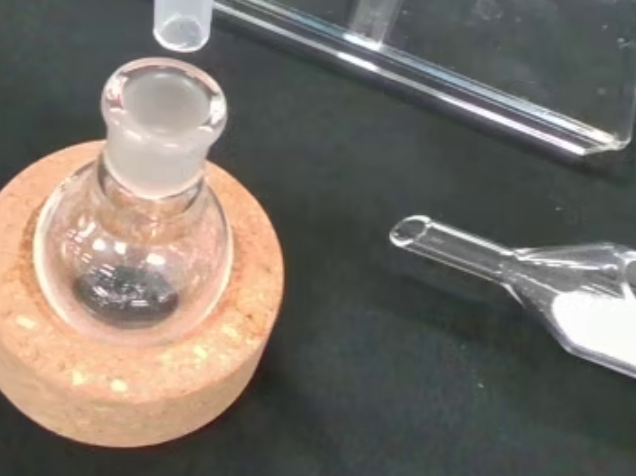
Compute the depth of the small round-bottom flask at (151, 219) in camera coordinates. I need it in inches. Use a full sentence.
The small round-bottom flask at (151, 219) lies at roughly 10.0 in from the camera.

Compute the depth of the surface at (249, 140) in camera coordinates. I need it in inches. Use a full sentence.
The surface at (249, 140) lies at roughly 13.8 in from the camera.

Compute the depth of the surface at (57, 190) in camera coordinates. I need it in inches. Use a full sentence.
The surface at (57, 190) lies at roughly 10.7 in from the camera.

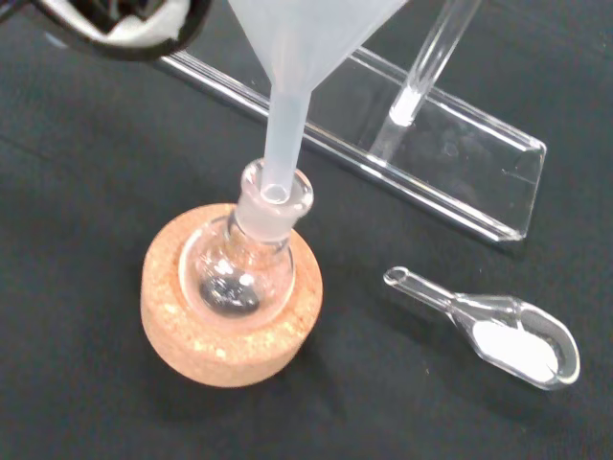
Compute the depth of the flask at (239, 267) in camera coordinates. I need it in inches. Use a full sentence.
The flask at (239, 267) lies at roughly 9.2 in from the camera.

Compute the depth of the surface at (335, 396) in camera coordinates. I need it in inches. Use a full sentence.
The surface at (335, 396) lies at roughly 10.5 in from the camera.

Compute the depth of the surface at (530, 97) in camera coordinates. I need it in inches. Use a full sentence.
The surface at (530, 97) lies at roughly 17.6 in from the camera.

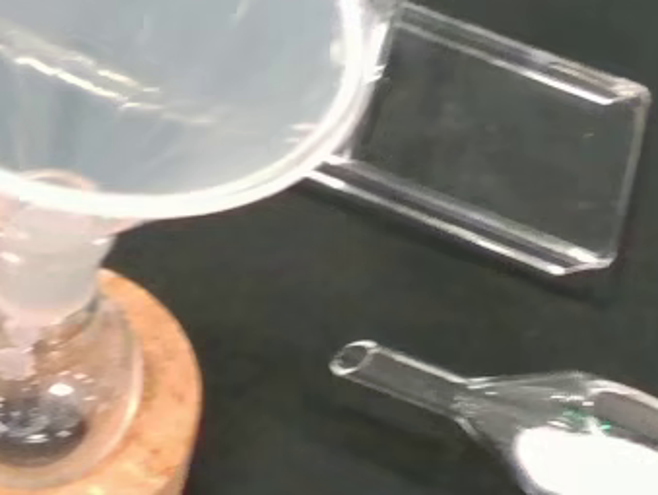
Compute the depth of the surface at (387, 395) in camera coordinates. I need it in inches. Use a full sentence.
The surface at (387, 395) lies at roughly 13.0 in from the camera.

Compute the depth of the flask at (26, 391) in camera coordinates. I need it in inches. Use a full sentence.
The flask at (26, 391) lies at roughly 10.1 in from the camera.

Compute the depth of the surface at (577, 30) in camera coordinates. I need it in inches. Use a full sentence.
The surface at (577, 30) lies at roughly 18.2 in from the camera.

